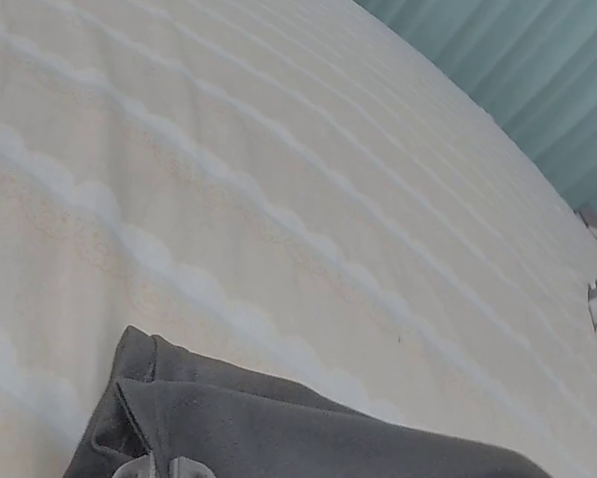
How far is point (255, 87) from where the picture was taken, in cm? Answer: Close to 30.9 cm.
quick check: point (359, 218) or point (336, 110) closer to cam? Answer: Point (359, 218) is in front.
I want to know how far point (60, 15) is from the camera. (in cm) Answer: Roughly 22.4 cm from the viewpoint.
